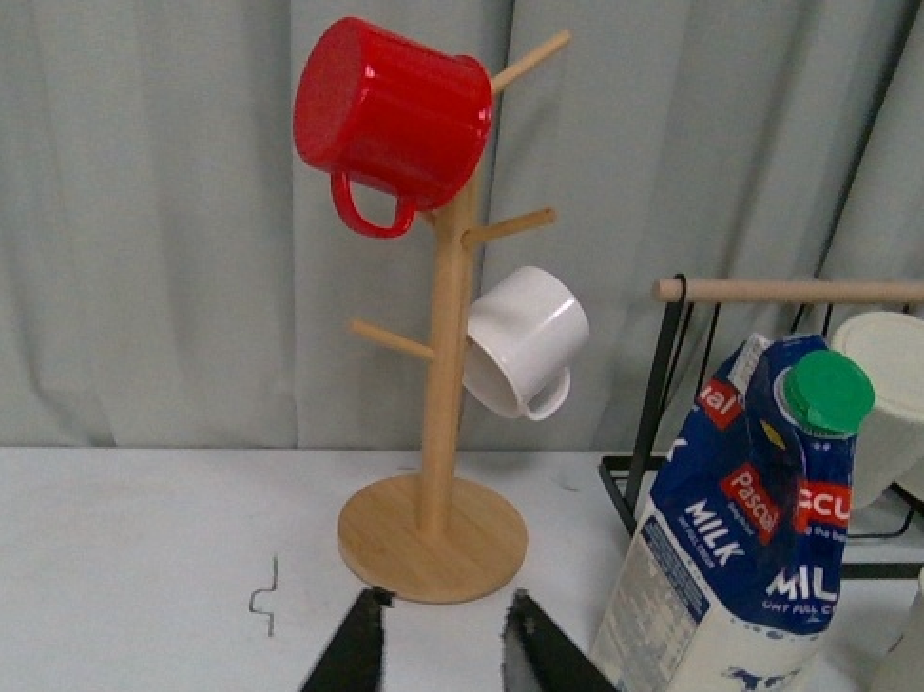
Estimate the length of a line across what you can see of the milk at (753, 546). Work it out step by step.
Real size ~ 9.6 cm
Endpoints: (646, 506), (841, 580)
Size in the image = sqrt((841 - 646)**2 + (580 - 506)**2) = 209 px
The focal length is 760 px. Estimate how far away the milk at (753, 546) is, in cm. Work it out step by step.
Depth = focal length * real size / size in the image = 760 * 9.6 / 209 = 34.9 cm
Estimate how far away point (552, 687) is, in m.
0.079
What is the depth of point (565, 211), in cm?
47.8
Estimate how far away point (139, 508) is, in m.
0.542
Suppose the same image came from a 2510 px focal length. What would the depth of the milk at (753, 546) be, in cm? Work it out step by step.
Depth = focal length * real size / size in the image = 2510 * 9.6 / 209 = 115.3 cm
